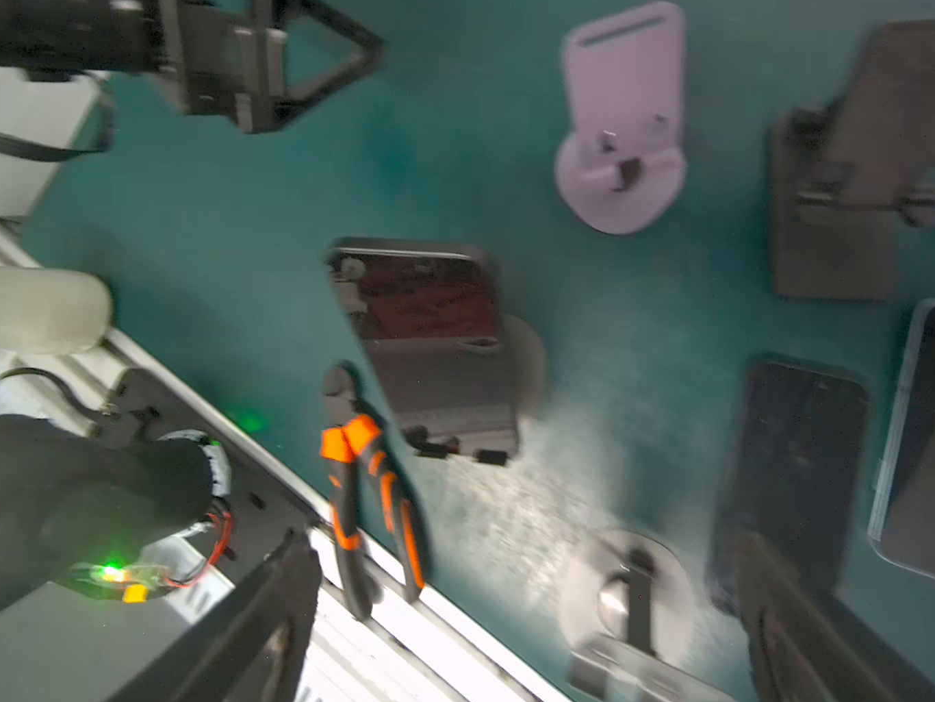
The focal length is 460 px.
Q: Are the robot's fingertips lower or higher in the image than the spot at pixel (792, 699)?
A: Higher.
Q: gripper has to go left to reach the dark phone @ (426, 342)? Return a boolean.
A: True
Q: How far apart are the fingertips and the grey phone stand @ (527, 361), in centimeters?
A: 23.0 cm.
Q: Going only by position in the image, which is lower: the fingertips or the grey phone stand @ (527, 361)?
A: The fingertips.
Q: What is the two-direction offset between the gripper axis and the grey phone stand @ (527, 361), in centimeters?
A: 0.7 cm to the right, 9.6 cm down.
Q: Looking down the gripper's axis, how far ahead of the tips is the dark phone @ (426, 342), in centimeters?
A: 11.6 cm.
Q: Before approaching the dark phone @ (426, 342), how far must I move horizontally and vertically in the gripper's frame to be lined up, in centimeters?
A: 4.0 cm to the left, 2.4 cm down.
